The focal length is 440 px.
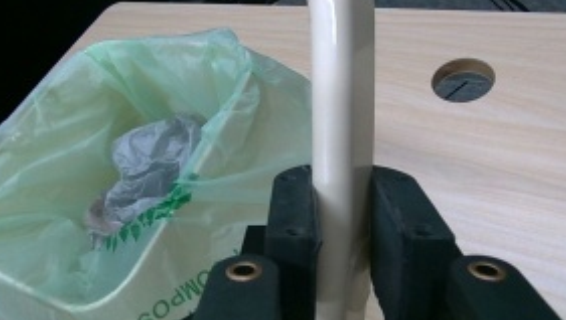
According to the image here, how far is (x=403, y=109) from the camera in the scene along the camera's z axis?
36.3 cm

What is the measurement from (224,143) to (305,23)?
12.02 inches

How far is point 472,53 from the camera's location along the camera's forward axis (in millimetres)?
370

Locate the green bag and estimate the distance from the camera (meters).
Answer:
(129, 194), 0.290 meters

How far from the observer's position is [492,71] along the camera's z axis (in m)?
0.354

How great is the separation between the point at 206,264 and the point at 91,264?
0.191 ft

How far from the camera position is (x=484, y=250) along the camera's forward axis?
0.898ft

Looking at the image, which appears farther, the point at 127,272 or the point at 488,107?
the point at 488,107

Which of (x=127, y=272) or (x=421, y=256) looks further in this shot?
(x=127, y=272)

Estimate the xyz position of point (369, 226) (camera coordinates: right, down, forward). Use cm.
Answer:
(2.0, 1.5, 9.7)

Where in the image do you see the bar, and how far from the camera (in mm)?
[339,133], 91 mm

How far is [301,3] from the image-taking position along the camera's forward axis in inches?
62.56

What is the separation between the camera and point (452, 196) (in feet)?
0.995

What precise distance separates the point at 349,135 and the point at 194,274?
0.433ft

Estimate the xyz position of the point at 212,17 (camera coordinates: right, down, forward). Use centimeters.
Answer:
(-8.7, -17.7, 55.3)

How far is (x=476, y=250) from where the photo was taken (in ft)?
0.904

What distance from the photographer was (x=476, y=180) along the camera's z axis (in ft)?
0.996

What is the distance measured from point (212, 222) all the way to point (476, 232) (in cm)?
18.0
